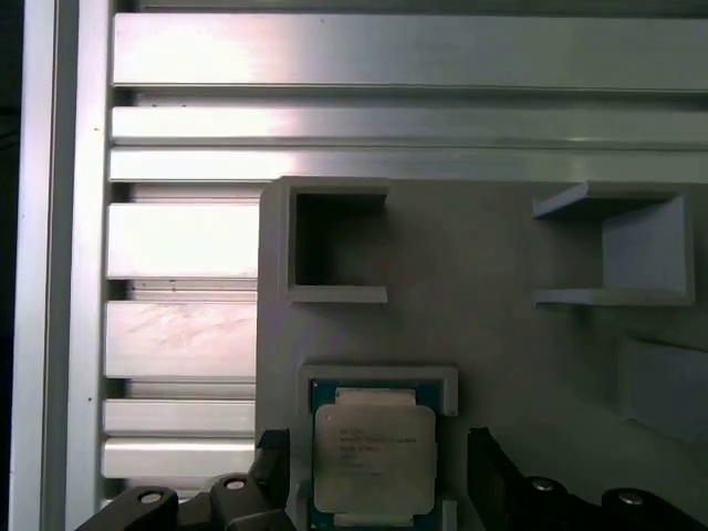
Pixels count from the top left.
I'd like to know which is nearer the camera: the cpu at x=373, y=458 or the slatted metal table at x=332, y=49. the cpu
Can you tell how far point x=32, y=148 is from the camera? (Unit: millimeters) roughly 178 mm
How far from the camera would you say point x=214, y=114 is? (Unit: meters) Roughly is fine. roughly 0.18 m
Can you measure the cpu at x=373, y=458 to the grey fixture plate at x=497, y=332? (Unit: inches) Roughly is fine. roughly 3 in
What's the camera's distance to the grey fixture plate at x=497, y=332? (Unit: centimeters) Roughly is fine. roughly 17 cm
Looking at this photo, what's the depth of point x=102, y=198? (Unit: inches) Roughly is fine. roughly 7 in
